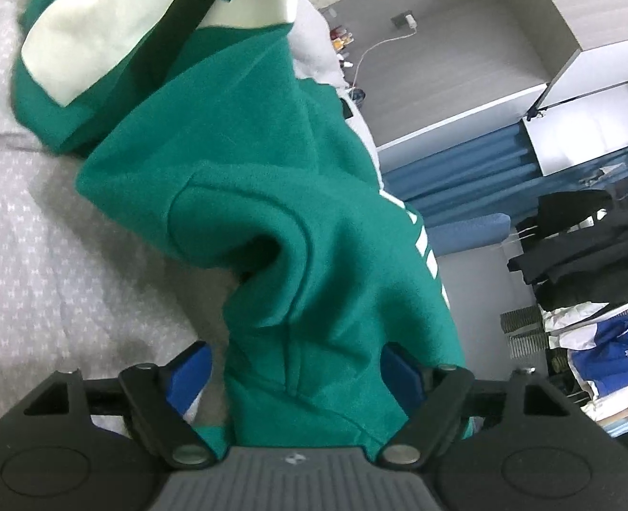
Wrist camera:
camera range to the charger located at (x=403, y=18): 1.326m
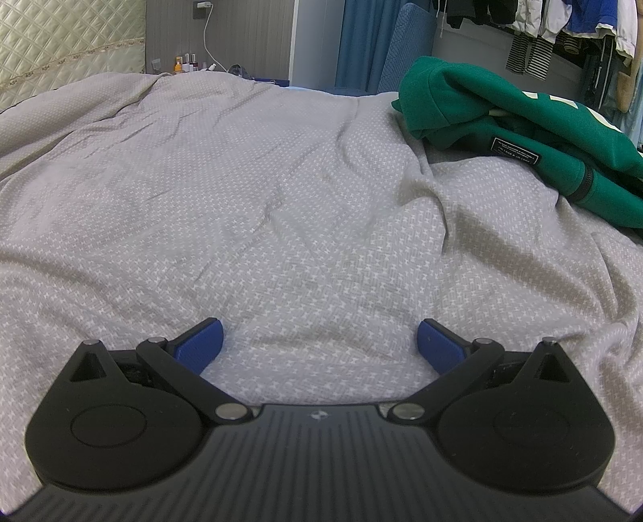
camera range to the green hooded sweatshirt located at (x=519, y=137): 0.257m
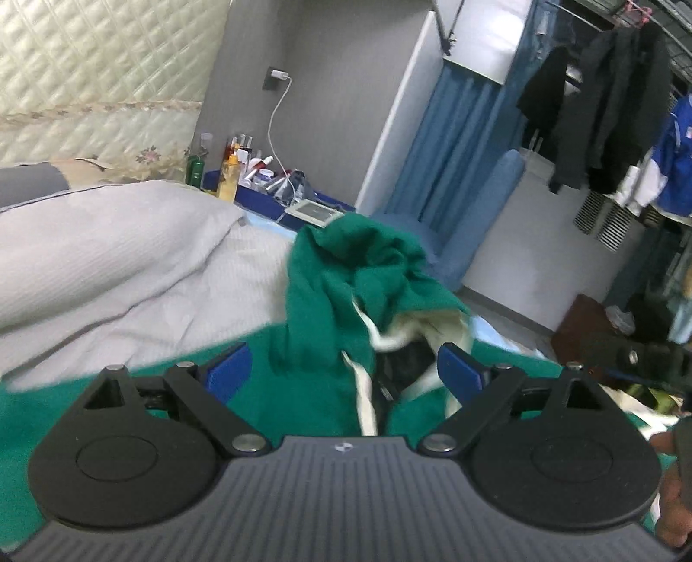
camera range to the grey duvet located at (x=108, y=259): 0.276m
